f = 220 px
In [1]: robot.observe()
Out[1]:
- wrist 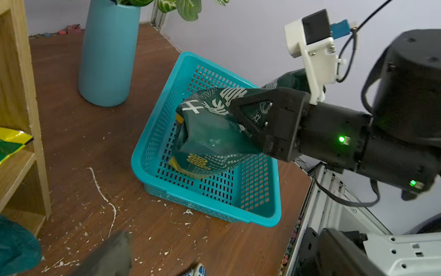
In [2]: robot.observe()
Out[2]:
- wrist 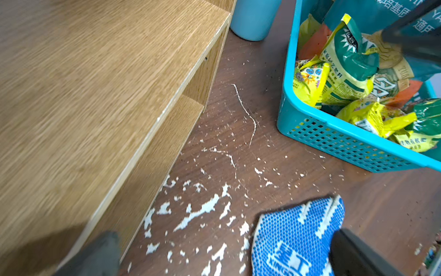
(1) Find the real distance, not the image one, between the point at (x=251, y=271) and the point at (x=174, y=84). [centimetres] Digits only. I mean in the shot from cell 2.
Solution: 23
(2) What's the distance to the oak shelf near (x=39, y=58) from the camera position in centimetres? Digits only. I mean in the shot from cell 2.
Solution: 14
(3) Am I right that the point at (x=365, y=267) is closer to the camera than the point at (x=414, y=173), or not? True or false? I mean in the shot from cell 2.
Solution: true
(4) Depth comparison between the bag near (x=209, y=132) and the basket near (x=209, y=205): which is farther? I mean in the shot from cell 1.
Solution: basket
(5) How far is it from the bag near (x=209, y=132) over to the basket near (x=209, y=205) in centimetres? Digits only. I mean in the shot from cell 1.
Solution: 14
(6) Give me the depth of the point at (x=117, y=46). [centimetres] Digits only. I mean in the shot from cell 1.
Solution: 38
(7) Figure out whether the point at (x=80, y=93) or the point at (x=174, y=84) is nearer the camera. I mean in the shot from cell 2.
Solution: point at (x=80, y=93)
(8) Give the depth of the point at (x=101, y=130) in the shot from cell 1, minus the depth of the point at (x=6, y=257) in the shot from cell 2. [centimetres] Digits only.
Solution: 35
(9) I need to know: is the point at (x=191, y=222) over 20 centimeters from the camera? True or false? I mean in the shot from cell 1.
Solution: true
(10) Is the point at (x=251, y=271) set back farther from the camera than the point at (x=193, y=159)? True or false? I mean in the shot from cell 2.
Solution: false
